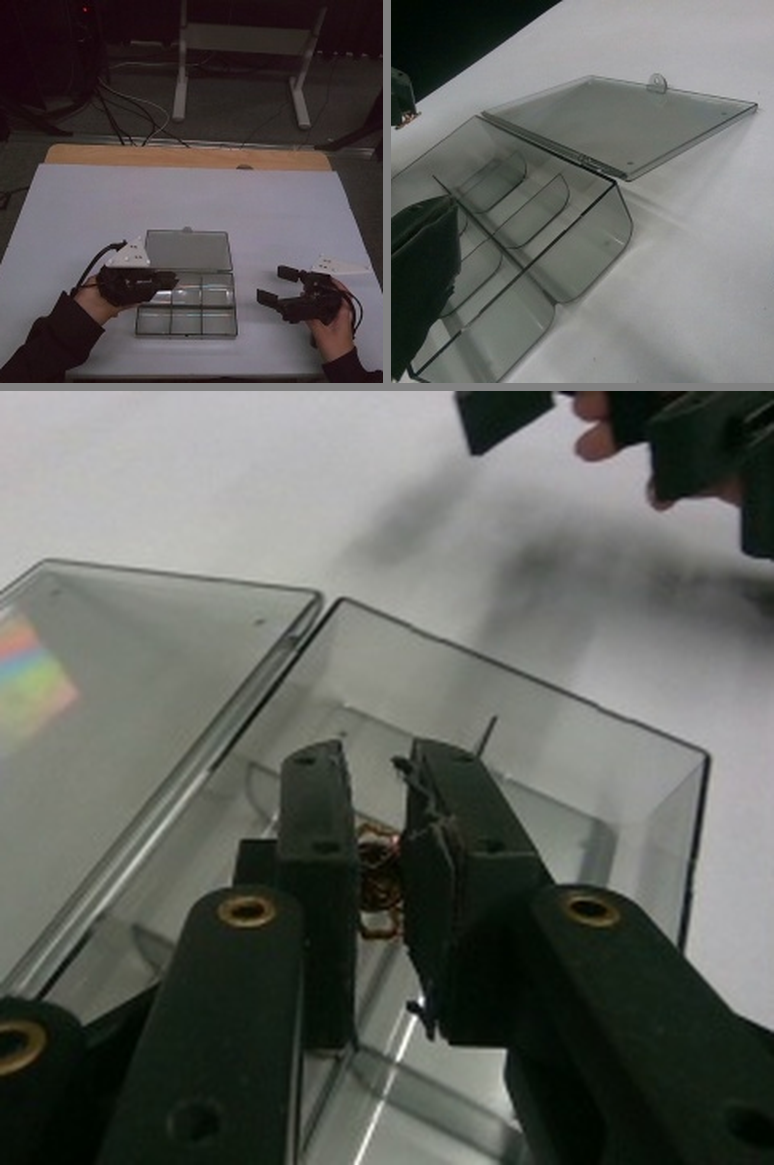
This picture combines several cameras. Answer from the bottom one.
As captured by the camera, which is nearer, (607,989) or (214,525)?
(607,989)

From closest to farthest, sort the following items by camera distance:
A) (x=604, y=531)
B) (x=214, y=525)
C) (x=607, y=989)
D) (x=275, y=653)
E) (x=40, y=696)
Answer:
(x=607, y=989)
(x=275, y=653)
(x=40, y=696)
(x=214, y=525)
(x=604, y=531)

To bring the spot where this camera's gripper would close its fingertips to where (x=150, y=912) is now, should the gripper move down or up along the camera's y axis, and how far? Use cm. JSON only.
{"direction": "down", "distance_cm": 3.1}

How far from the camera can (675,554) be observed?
0.369 meters

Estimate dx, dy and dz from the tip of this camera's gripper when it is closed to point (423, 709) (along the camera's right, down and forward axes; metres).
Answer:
(0.015, -0.032, 0.131)

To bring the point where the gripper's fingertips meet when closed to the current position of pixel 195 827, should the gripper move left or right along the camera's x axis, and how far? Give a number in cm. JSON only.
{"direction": "left", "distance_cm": 5.7}

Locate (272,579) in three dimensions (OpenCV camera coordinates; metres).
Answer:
(-0.049, -0.084, 0.293)

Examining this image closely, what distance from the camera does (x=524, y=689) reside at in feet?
0.726

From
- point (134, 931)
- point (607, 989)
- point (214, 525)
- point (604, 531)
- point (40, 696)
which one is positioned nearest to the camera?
point (607, 989)

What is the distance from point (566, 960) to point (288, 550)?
27.4 centimetres

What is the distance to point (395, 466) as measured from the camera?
1.201 feet

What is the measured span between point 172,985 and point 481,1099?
0.147 meters

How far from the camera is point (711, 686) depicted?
0.310 meters

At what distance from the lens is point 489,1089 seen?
0.610 ft

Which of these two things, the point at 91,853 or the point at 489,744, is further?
the point at 489,744

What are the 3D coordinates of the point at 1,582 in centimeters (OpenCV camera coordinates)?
(-15.1, -7.7, 25.9)

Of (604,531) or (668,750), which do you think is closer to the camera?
(668,750)

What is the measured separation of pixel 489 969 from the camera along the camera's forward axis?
8.0 cm

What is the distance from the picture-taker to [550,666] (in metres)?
0.295

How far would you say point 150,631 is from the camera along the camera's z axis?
0.260m

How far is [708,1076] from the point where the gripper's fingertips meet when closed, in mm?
67

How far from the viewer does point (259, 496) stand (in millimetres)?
327

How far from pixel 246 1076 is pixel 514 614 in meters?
0.283

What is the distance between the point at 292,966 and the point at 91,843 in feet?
0.525

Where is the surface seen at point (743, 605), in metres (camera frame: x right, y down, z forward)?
(0.168, -0.082, 0.353)

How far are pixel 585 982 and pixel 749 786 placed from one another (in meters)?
0.245

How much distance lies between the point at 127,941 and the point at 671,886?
5.90 inches
